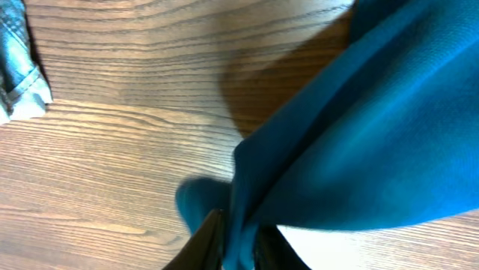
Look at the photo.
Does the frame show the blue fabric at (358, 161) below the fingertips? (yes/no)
No
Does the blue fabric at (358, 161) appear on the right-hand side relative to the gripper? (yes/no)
Yes
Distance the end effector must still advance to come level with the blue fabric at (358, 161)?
0.063 m
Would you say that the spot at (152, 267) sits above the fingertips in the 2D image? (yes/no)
No
